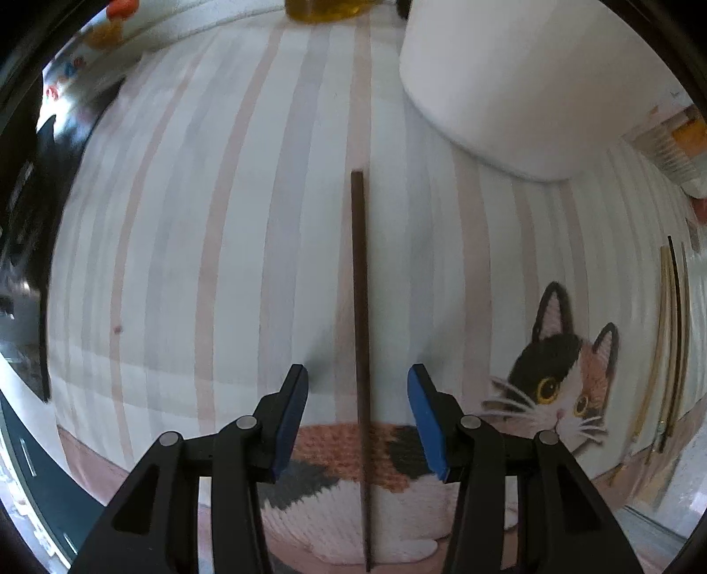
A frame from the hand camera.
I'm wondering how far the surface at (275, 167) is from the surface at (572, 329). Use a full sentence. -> Measured point to point, the surface at (572, 329) and the surface at (275, 167) are 20.2 cm apart.
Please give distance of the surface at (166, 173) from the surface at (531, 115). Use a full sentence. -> The surface at (166, 173) and the surface at (531, 115) sit about 21.5 cm from each other.
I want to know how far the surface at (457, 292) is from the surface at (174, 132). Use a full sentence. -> As the crow flies, the surface at (457, 292) to the surface at (174, 132) is 22.3 cm.
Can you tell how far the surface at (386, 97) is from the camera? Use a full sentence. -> Relative to the camera, the surface at (386, 97) sits at a depth of 14.0 cm.
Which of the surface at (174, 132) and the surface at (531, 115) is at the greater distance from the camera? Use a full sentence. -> Out of the surface at (174, 132) and the surface at (531, 115), the one further from the camera is the surface at (174, 132).
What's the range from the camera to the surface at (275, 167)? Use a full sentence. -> In camera coordinates, the surface at (275, 167) has a depth of 13.5 cm.
